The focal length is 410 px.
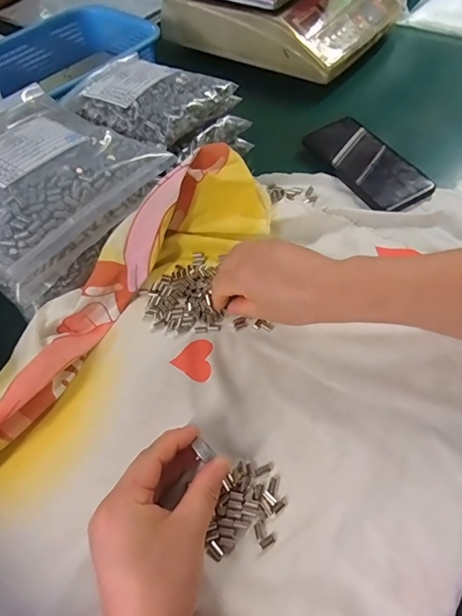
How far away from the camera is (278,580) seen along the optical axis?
0.262 m

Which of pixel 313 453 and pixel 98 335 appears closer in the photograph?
pixel 313 453

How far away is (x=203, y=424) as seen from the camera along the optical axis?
327mm

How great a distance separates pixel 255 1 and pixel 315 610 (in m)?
0.695

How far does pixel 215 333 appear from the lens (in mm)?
382

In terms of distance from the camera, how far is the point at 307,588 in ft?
0.849

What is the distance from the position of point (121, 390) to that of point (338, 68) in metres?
0.537

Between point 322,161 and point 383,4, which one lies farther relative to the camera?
point 383,4

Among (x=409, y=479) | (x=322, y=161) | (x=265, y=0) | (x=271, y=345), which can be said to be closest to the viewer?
(x=409, y=479)

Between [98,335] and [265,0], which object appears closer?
[98,335]

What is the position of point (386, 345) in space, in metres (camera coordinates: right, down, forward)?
(0.137, 0.033, 0.361)

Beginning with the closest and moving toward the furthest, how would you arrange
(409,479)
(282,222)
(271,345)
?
(409,479), (271,345), (282,222)

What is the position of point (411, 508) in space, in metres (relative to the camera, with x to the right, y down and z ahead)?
(0.126, 0.140, 0.286)

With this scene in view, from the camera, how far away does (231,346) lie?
1.219 ft

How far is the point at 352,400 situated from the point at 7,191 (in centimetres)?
33.9

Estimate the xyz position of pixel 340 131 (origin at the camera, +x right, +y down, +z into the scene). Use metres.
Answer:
(0.138, -0.223, 0.515)

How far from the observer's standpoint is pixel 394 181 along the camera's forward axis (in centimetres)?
46.7

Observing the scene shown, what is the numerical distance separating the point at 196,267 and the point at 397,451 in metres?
0.252

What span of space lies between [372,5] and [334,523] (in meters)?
0.749

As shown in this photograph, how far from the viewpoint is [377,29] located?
653 millimetres

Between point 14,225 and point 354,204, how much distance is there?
0.350 metres

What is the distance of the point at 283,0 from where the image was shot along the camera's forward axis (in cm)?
57.7

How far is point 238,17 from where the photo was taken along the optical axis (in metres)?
0.600
